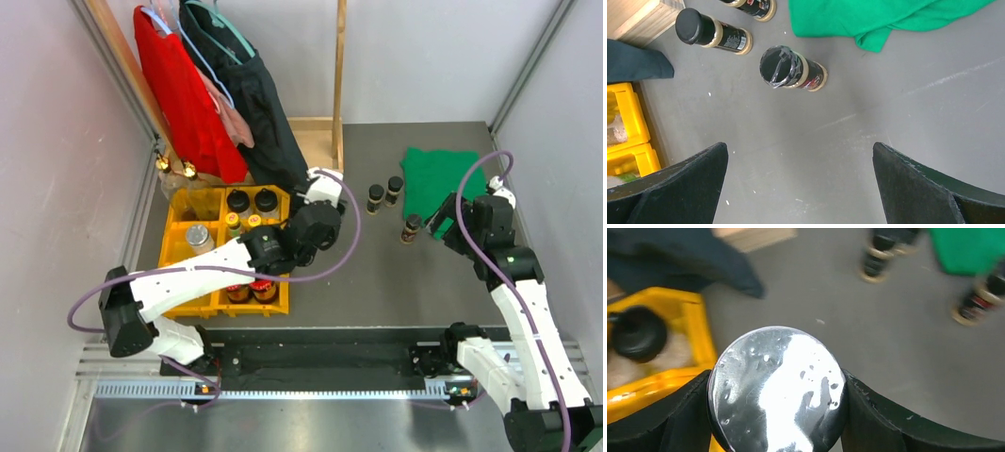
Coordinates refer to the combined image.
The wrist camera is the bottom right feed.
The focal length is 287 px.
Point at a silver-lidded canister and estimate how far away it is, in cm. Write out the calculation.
Pixel: (777, 390)
Edge pixels: (707, 398), (847, 398)
Apparent size = 847 - 707 = 140 px
Real size ≈ 5.7 cm
Distance from the camera = focal length * real size / apparent size = 287 * 5.7 / 140 = 11.7 cm
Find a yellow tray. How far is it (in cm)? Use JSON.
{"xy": [698, 332], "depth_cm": 37.9}
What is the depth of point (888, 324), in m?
0.390
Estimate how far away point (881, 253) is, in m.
0.337
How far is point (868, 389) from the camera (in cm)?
11.4
